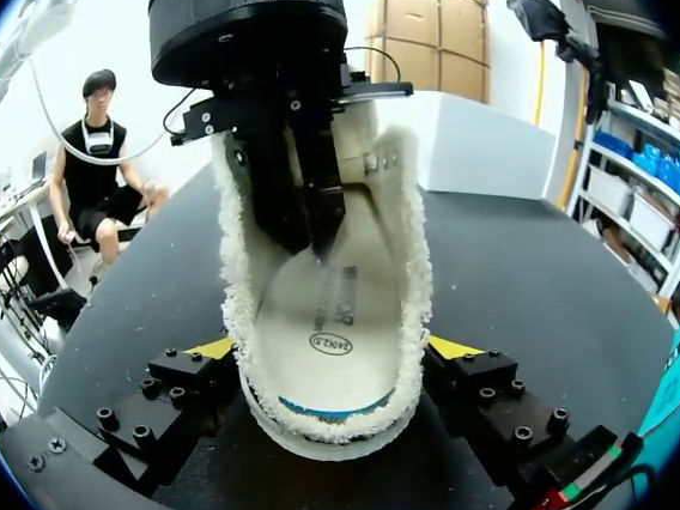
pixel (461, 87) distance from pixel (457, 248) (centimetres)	151.4
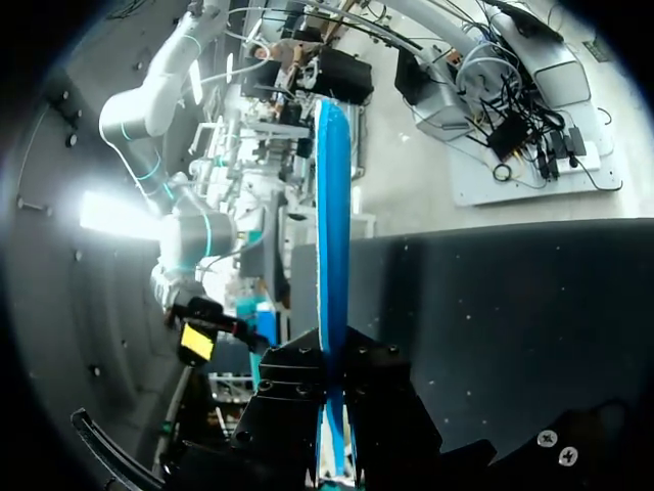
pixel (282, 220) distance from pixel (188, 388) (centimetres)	514.9
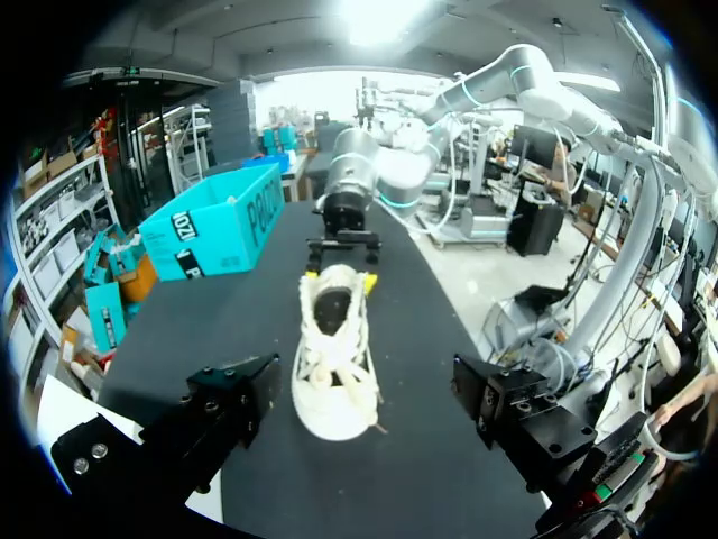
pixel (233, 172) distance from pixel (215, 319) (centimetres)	57.1
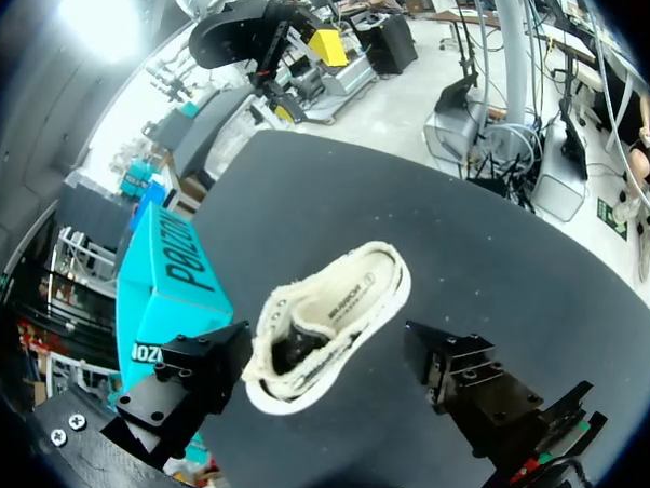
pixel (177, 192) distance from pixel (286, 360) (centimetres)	123.9
